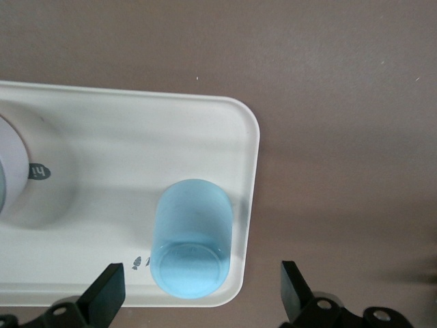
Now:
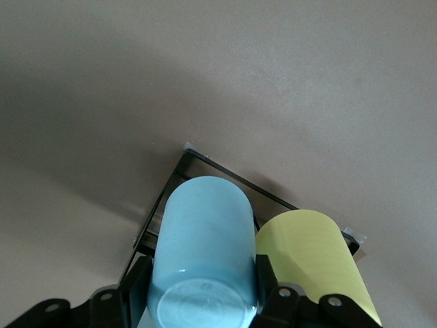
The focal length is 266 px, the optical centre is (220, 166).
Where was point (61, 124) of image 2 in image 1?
[364, 230]
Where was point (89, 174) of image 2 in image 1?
[392, 261]
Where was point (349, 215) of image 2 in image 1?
out of view
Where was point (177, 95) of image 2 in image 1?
out of view
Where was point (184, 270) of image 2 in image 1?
moved
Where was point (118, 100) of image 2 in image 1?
[413, 190]
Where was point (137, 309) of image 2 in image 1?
on the gripper
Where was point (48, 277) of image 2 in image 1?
out of view
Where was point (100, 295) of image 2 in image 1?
on the gripper
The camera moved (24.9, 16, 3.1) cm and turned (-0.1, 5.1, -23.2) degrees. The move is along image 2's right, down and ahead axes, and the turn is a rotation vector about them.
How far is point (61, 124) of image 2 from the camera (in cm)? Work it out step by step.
In image 1: (364, 230)
Lens distortion: small
Corrected for the turn = (364, 230) rotated by (0.1, -5.1, 23.2) degrees = (301, 272)
Disparity in x = 301 - 61 = 240 px
Pixels from centre = 301 - 220 = 81 px
Depth = (focal length * move right - pixels from centre * move ahead) / disparity = (266 * 24.9 - 81 * 3.1) / 240 = (6623.4 - 251.1) / 240 = 6372.3 / 240 = 26.6 cm
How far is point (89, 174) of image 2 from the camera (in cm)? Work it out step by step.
In image 1: (392, 261)
Lens distortion: small
Corrected for the turn = (392, 261) rotated by (0.1, -5.1, 23.2) degrees = (313, 309)
Disparity in x = 313 - 89 = 224 px
Pixels from centre = 313 - 220 = 93 px
Depth = (focal length * move right - pixels from centre * move ahead) / disparity = (266 * 24.9 - 93 * 3.1) / 224 = (6623.4 - 288.3) / 224 = 6335.1 / 224 = 28.3 cm
